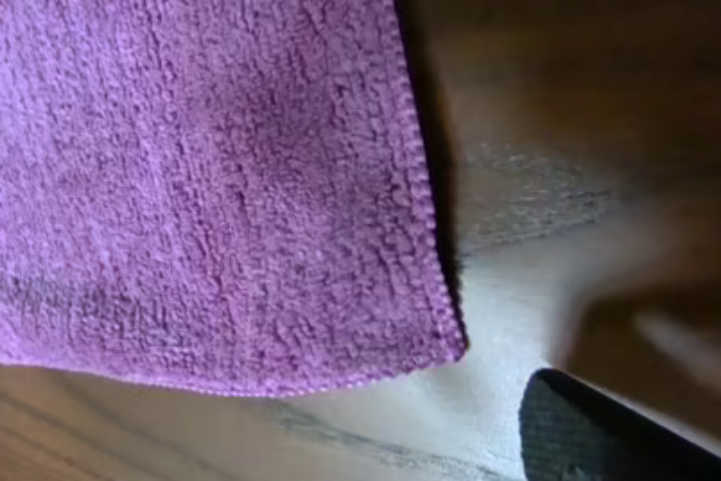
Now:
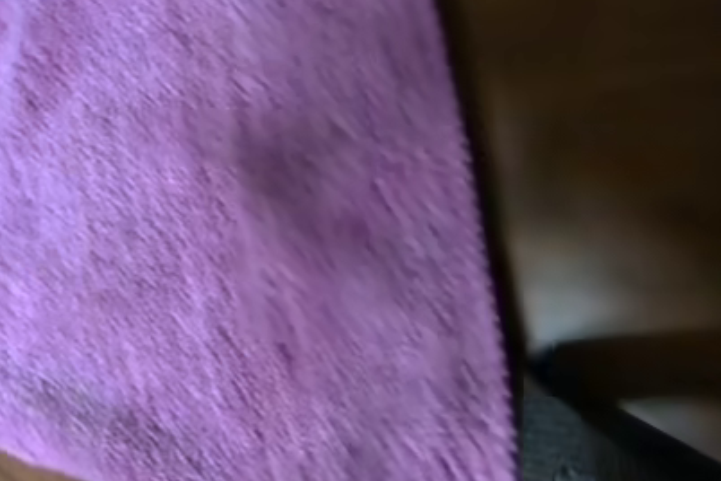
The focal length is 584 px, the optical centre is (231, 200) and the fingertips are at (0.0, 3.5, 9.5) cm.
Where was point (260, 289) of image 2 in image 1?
[210, 136]
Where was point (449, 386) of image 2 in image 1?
[379, 188]
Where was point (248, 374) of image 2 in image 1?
[204, 222]
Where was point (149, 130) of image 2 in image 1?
[100, 4]
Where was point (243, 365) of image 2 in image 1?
[198, 214]
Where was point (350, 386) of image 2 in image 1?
[294, 212]
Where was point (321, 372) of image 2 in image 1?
[269, 205]
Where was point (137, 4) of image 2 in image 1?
out of view
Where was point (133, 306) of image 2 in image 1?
[93, 180]
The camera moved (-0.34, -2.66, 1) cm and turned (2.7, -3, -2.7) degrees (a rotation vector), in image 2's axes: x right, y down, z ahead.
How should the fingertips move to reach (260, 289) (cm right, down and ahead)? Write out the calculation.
In image 1: (210, 136)
Lens distortion: small
Corrected for the turn = (210, 136) rotated by (-2.7, 3, 2.7) degrees = (243, 164)
Disparity in y = 164 - 289 = -125 px
Pixels from centre = 164 - 200 = -36 px
Depth = (focal length * move down - pixels from centre * move ahead) / disparity = (584 * (-2.66) - (-36) * 1) / (-125) = (-1553.44 - (-36)) / (-125) = -1517.44 / (-125) = 12.1 cm
Right of the camera = (x - centre x) * depth / focal length = (260 - 231) * 12.1 / 584 = 0.6 cm
Down from the camera = (y - centre y) * depth / focal length = (289 - 200) * 12.1 / 584 = 1.8 cm
From the fingertips = (right, down, depth) - fingertips = (0.6, 1.8, 12.1) - (0.0, 3.5, 9.5) = (0.6, -1.7, 2.6) cm
Is that point where the fingertips would close? no
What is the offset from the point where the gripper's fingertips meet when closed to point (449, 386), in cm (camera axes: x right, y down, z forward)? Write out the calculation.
In image 1: (379, 188)
Lens distortion: small
Corrected for the turn = (379, 188) rotated by (-2.7, 3, 2.7) degrees = (412, 223)
Disparity in y = 223 - 386 = -163 px
Pixels from centre = 223 - 200 = 23 px
Depth = (focal length * move down - pixels from centre * move ahead) / disparity = (584 * (-2.66) - 23 * 1) / (-163) = (-1553.44 - 23) / (-163) = -1576.44 / (-163) = 9.7 cm
Right of the camera = (x - centre x) * depth / focal length = (449 - 231) * 9.7 / 584 = 3.6 cm
Down from the camera = (y - centre y) * depth / focal length = (386 - 200) * 9.7 / 584 = 3.1 cm
From the fingertips = (right, down, depth) - fingertips = (3.6, 3.1, 9.7) - (0.0, 3.5, 9.5) = (3.6, -0.4, 0.2) cm
Is that point where the fingertips would close? maybe
